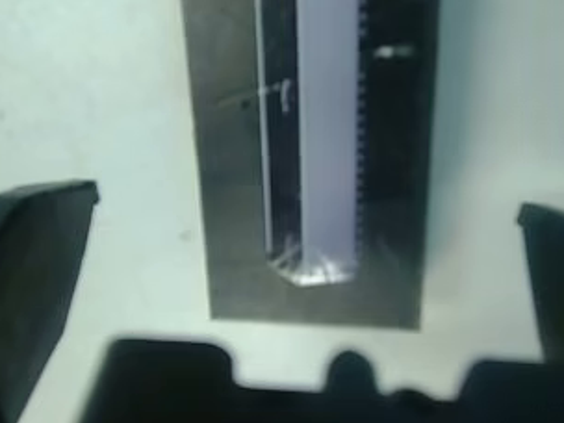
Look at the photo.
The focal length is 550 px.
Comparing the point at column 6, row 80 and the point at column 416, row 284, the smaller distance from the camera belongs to the point at column 416, row 284.
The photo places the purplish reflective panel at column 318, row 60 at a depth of 11.6 centimetres.
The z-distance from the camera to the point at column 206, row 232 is 13.3 centimetres.
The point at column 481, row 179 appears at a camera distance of 14.3 centimetres.
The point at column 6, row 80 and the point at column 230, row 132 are 7.7 centimetres apart.
